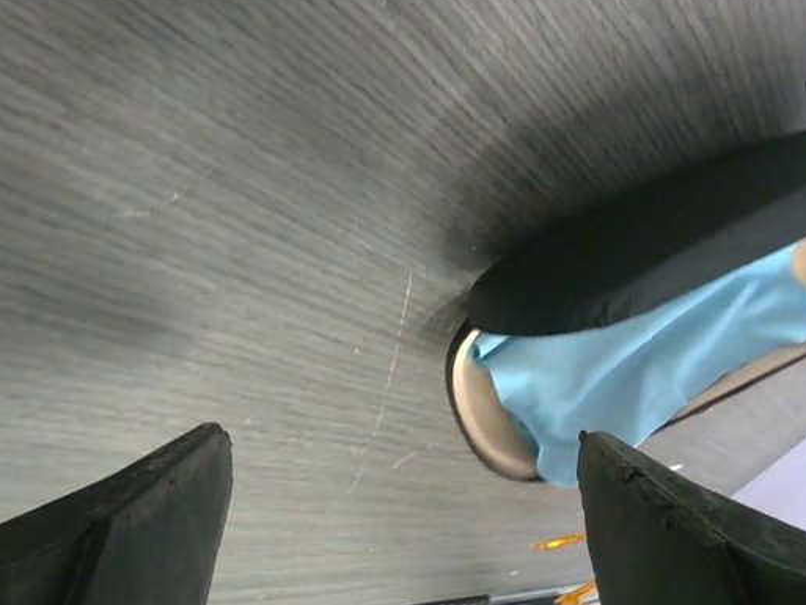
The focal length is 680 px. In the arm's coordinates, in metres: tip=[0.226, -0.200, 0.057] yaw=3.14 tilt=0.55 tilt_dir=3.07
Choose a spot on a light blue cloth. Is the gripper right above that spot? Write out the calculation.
Light blue cloth: pixel (615, 377)
Going straight down, the gripper lands at: (312, 311)
Error right in the image ≈ 0.082 m
Error up in the image ≈ -0.044 m
Image right, in the arm's axes = (cos(yaw), sin(yaw)) = (cos(3.14), sin(3.14)) = (-1.000, 0.002)
Image up, in the arm's axes = (-sin(yaw), cos(yaw)) = (-0.002, -1.000)
Move = error right × image right + error up × image up = 0.082 × (-1.000, 0.002) + (-0.044) × (-0.002, -1.000) = (-0.082, 0.044) m
New position = tip + move = (0.226, -0.200) + (-0.082, 0.044) = (0.144, -0.156) m
Length of the move = √((-0.082)² + 0.044²) = 0.093 m
Lined up (within 0.02 m)? 0.093 ≥ 0.02, so no
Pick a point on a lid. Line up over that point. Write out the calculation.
Lid: pixel (632, 252)
Going straight down, the gripper lands at: (312, 311)
Error right in the image ≈ 0.068 m
Error up in the image ≈ 0.017 m
Image right, in the arm's axes = (cos(yaw), sin(yaw)) = (cos(3.14), sin(3.14)) = (-1.000, 0.002)
Image up, in the arm's axes = (-sin(yaw), cos(yaw)) = (-0.002, -1.000)
Move = error right × image right + error up × image up = 0.068 × (-1.000, 0.002) + 0.017 × (-0.002, -1.000) = (-0.068, -0.017) m
New position = tip + move = (0.226, -0.200) + (-0.068, -0.017) = (0.158, -0.217) m
Length of the move = √((-0.068)² + (-0.017)²) = 0.070 m
Already lined up (within 0.02 m)? 0.070 ≥ 0.02, so no
